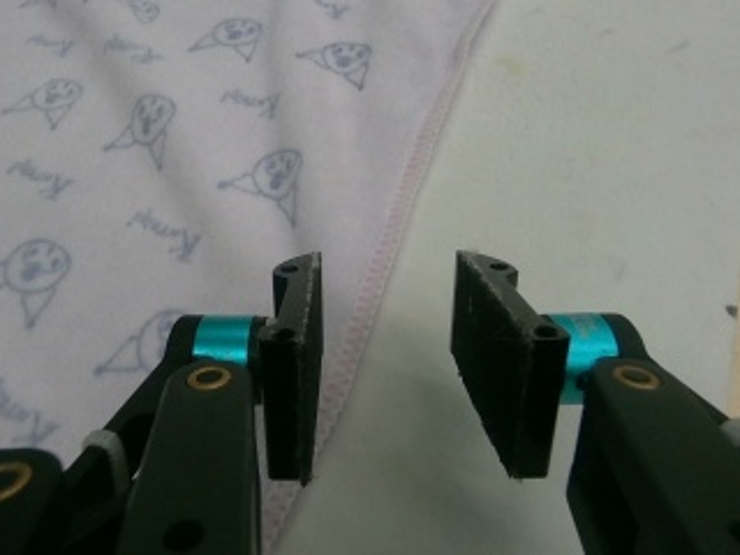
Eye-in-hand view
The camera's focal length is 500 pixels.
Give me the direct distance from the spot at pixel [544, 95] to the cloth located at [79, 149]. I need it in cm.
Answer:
I get 15.6 centimeters.
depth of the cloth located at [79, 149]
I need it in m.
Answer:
About 0.166 meters.
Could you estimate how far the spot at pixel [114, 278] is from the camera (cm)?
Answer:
That's 14.0 centimeters.
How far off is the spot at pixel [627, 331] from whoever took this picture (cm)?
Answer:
That's 8.1 centimeters.
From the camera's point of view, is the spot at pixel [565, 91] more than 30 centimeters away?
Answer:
no
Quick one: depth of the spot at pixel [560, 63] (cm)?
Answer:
Somewhere near 17.1 centimeters.
